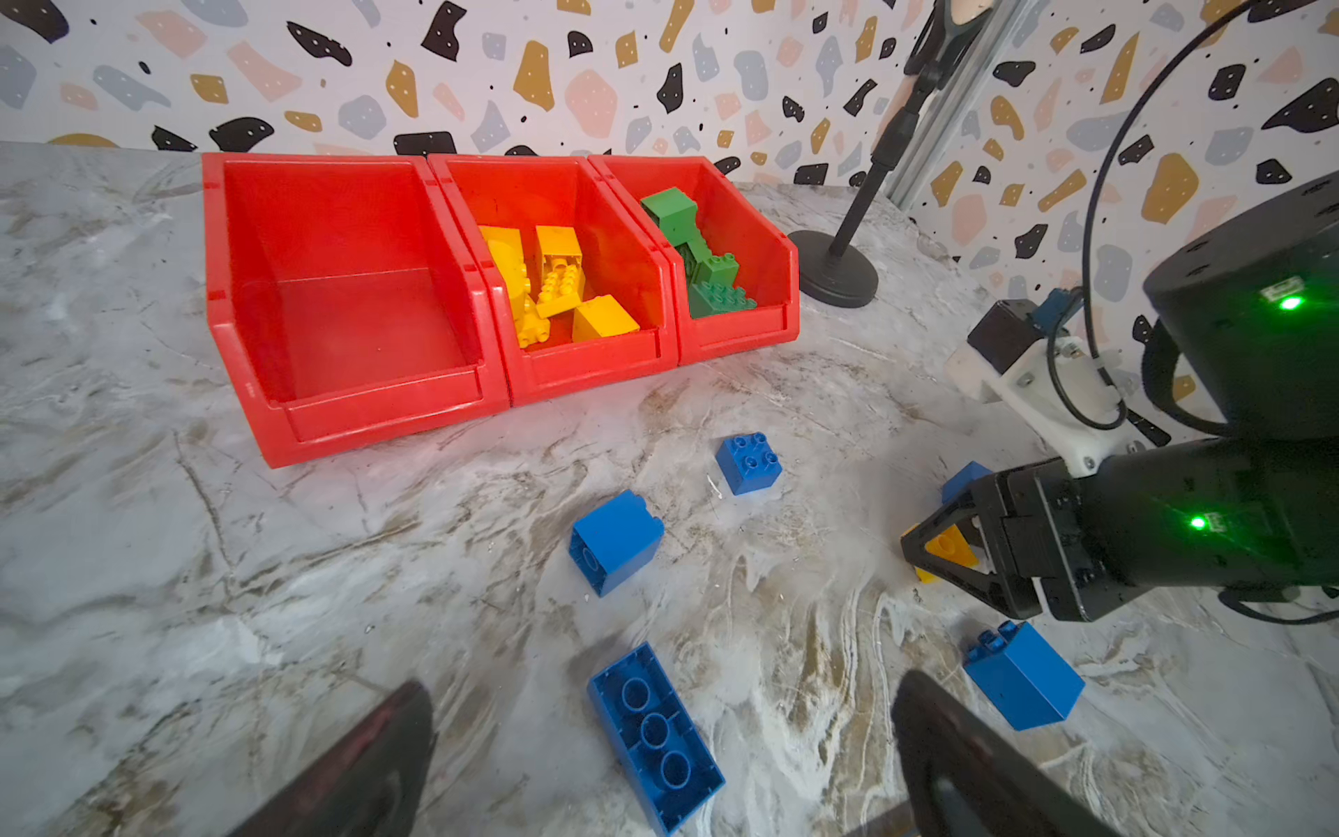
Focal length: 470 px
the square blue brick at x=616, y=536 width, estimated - 0.05 metres
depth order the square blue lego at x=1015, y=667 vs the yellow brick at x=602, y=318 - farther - the yellow brick
